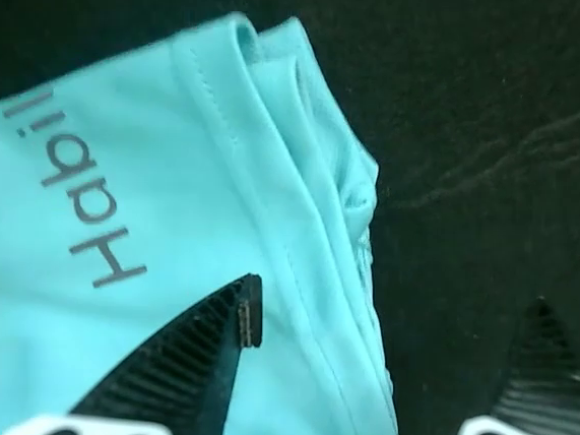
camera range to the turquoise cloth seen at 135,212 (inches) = 6
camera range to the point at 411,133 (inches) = 6
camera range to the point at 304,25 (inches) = 6
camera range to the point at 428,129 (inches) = 6
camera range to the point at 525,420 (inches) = 3
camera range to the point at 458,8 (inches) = 6
